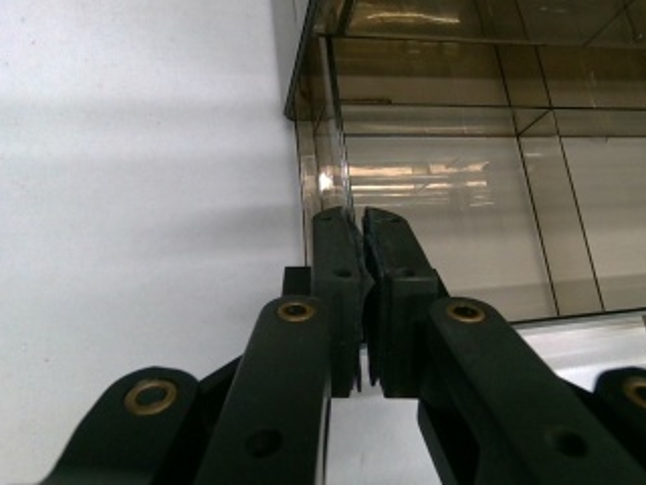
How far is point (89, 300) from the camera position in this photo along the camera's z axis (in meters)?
0.12

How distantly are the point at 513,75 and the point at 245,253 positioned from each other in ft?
0.39

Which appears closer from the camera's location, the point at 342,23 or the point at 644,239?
the point at 342,23

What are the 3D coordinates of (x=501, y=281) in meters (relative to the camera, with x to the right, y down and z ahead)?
(0.057, 0.013, 0.139)

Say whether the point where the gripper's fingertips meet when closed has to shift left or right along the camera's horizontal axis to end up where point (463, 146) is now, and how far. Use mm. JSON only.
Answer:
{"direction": "right", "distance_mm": 37}

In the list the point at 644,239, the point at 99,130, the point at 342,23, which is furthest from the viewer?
the point at 644,239

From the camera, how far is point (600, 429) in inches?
1.92

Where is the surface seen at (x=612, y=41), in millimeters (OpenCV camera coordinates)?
(83, -57, 123)

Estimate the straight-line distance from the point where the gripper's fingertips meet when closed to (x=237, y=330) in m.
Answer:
0.04

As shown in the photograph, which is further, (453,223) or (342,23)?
(453,223)

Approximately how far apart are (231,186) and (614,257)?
0.430 ft

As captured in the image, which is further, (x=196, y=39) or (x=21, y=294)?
(x=196, y=39)

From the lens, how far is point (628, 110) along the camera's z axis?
0.556 ft

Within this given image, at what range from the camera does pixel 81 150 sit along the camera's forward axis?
0.13 meters

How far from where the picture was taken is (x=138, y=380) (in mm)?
61

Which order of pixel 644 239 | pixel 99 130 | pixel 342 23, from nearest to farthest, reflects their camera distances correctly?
pixel 342 23
pixel 99 130
pixel 644 239

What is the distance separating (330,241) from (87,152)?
8.4cm

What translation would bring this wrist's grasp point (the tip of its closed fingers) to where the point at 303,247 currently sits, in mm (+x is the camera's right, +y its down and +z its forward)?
(-17, -1, 19)

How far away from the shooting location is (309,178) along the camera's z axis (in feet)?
0.45

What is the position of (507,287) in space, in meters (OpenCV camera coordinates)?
(0.059, 0.014, 0.139)

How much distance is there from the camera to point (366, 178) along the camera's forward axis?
141mm

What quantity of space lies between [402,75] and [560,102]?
6.3cm

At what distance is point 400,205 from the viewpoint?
0.14 meters

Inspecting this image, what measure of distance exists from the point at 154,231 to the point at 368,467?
0.291 ft

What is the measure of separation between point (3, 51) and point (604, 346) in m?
0.21

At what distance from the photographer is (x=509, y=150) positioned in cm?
15.4

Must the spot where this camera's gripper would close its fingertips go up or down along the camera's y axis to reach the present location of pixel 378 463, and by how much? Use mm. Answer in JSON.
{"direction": "down", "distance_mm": 59}
